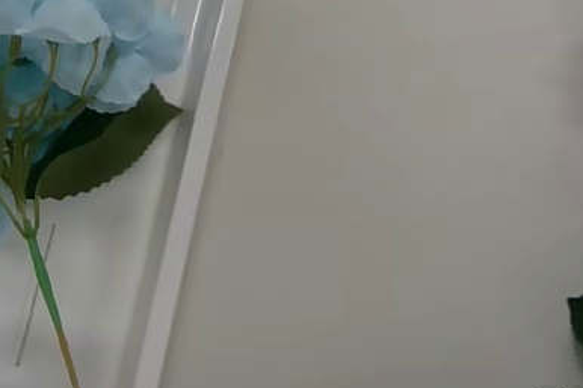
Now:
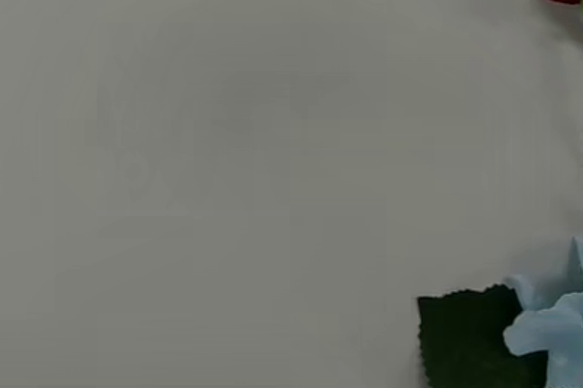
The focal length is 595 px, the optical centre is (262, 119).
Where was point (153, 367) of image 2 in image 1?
[437, 345]
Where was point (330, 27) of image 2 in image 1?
[503, 142]
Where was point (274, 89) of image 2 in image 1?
[480, 180]
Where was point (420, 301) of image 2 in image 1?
[569, 300]
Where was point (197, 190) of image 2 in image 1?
[449, 241]
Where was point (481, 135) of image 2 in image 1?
out of view
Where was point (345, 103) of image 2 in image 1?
[515, 184]
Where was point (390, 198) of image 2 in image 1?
[545, 238]
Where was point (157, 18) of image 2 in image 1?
[421, 146]
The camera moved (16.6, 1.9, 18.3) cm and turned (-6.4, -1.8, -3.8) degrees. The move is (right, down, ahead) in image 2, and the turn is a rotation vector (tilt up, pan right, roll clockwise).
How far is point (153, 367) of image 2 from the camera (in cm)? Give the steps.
In image 1: (437, 345)
Lens distortion: small
Without the rotation = (437, 345) rotated by (6.4, 1.8, 3.8) degrees = (438, 285)
Parallax in x = 438 - 153 = 285 px
Pixels from centre = 438 - 262 = 176 px
Depth = (focal length * move right - pixels from centre * move ahead) / parallax = (595 * 16.6 - 176 * 18.3) / 285 = (9877 - 3220.8) / 285 = 6656.2 / 285 = 23.4 cm
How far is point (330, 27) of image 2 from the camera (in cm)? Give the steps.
In image 1: (503, 142)
Lens distortion: small
Without the rotation = (503, 142) rotated by (6.4, 1.8, 3.8) degrees = (525, 92)
Parallax in x = 525 - 330 = 195 px
Pixels from centre = 525 - 262 = 263 px
Depth = (focal length * move right - pixels from centre * move ahead) / parallax = (595 * 16.6 - 263 * 18.3) / 195 = (9877 - 4812.9) / 195 = 5064.1 / 195 = 26.0 cm
